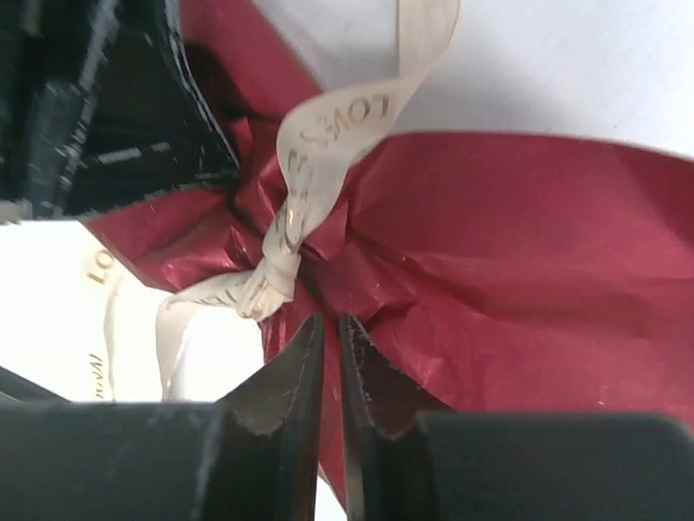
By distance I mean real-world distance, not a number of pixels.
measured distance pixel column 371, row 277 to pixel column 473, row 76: 10.3cm
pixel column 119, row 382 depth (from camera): 26.6cm
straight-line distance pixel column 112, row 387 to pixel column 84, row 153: 18.4cm
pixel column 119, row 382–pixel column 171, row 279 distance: 12.2cm
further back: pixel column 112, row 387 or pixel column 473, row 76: Pixel column 112, row 387
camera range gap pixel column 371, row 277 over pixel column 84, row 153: 6.5cm
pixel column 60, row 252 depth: 23.4cm
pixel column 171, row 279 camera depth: 18.4cm
